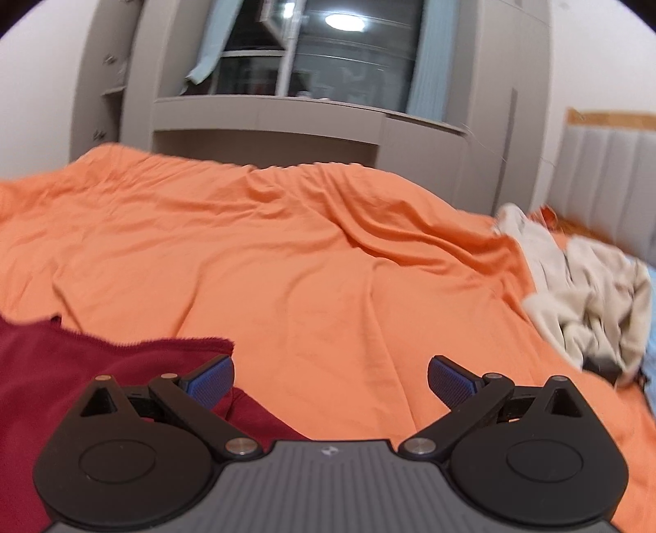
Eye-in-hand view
**Question:** Is the distance from the camera to pixel (241,177) greater than the distance to pixel (484,150)? Yes or no?
**Answer:** No.

**Question:** Is the distance from the camera to pixel (134,157) greater than the distance to pixel (461,125)? Yes or no?
**Answer:** No.

**Question:** Is the distance from the camera to pixel (201,205) greater than the distance to pixel (450,496)? Yes or no?
**Answer:** Yes.

**Question:** Kindly provide the distance between pixel (461,125) and pixel (140,185). I need it in centimetres. Round it.
**Answer:** Roughly 166 centimetres.

**Question:** What's the straight distance from pixel (134,157) over to pixel (484,150) (centimetres)? Round it.
**Answer:** Roughly 176 centimetres.

